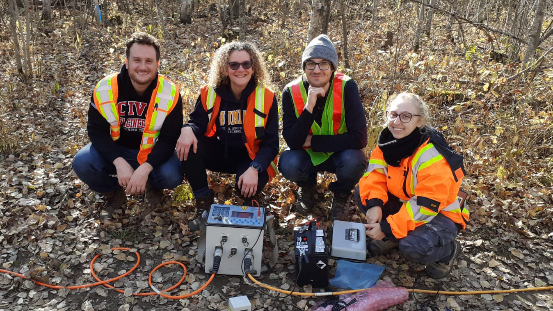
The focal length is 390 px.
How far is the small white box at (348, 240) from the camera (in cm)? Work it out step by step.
Endpoints: (348, 221), (348, 259)
Physical size ~ 30.7 cm
Size in pixels = 259 - 221 = 38 px
Depth = focal length * physical size / size in pixels = 390 * 30.7 / 38 = 315.1 cm
